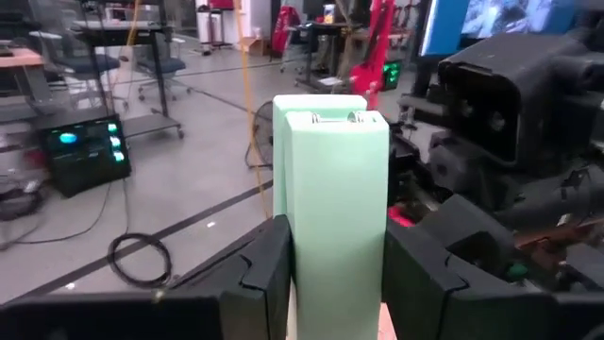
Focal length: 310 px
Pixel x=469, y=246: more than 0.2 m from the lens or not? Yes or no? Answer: No
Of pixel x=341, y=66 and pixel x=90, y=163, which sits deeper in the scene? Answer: Pixel x=341, y=66.
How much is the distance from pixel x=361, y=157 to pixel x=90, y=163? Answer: The distance is about 2.6 m.
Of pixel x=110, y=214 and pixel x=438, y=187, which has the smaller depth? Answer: Pixel x=438, y=187 is closer to the camera.
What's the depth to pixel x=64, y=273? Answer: Close to 1.5 m.
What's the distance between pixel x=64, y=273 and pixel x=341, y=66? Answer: Somewhere around 4.3 m.
